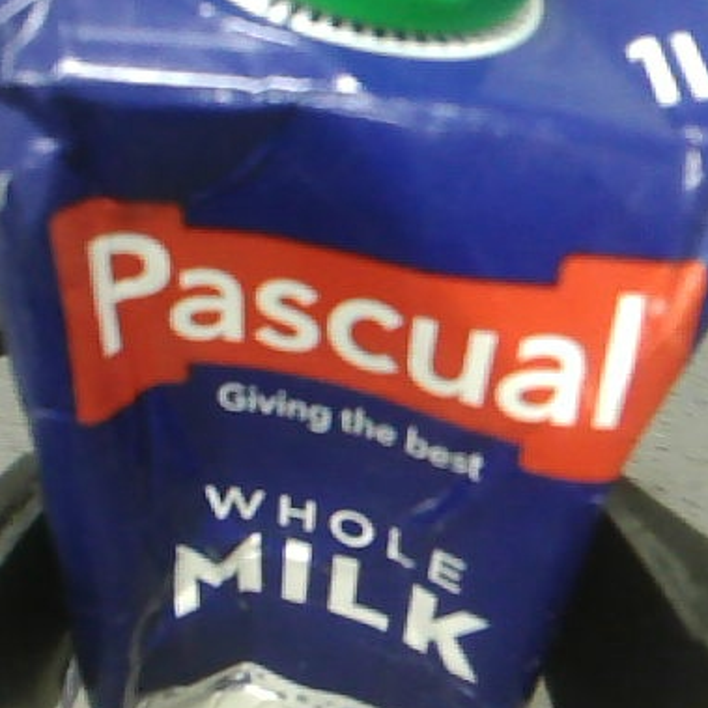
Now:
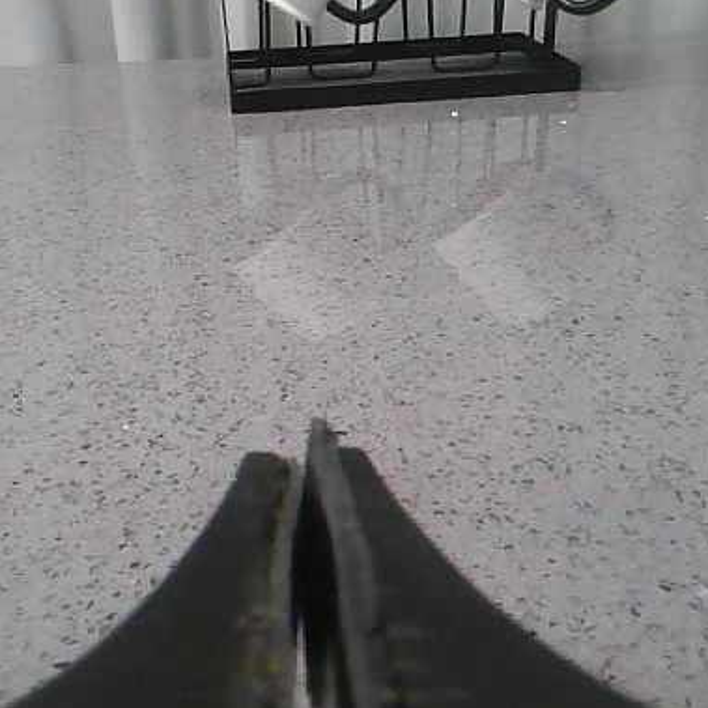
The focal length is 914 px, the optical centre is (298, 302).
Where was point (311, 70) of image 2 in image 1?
out of view
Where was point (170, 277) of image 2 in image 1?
out of view
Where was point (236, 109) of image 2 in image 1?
out of view
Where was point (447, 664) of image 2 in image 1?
on the gripper
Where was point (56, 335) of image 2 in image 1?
out of view
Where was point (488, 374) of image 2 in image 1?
out of view
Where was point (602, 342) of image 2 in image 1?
out of view
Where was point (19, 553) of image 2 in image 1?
out of view
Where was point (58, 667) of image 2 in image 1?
out of view
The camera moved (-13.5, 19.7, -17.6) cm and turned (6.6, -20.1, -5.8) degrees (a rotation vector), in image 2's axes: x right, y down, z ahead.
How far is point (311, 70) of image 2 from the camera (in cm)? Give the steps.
In image 1: out of view, so can't triangulate
Estimated depth: about 66.8 cm
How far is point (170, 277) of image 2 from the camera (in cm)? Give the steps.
In image 1: out of view, so can't triangulate
Estimated depth: about 36.3 cm
